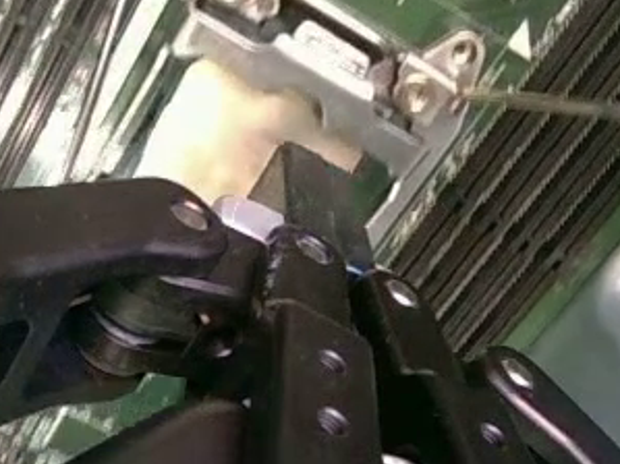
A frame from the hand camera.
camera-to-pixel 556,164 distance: 199 millimeters.
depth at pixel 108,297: 104 millimeters.
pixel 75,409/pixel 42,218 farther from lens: Pixel 75,409.
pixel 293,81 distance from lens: 178 millimeters.
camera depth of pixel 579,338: 211 millimeters.
